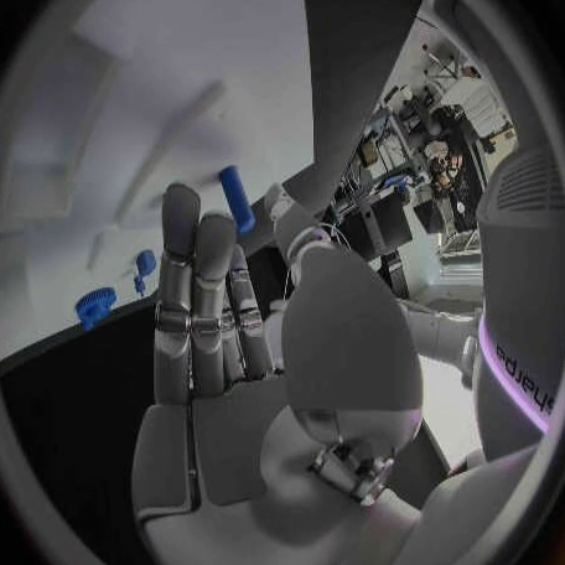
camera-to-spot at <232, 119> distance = 8.3 centimeters
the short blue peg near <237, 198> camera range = 11.5 centimeters
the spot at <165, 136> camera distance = 6.4 centimeters
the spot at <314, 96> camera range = 9.7 centimeters
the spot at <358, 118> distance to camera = 14.6 centimeters
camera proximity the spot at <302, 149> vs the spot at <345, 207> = the spot at <302, 149>
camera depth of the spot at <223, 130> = 8.7 centimeters
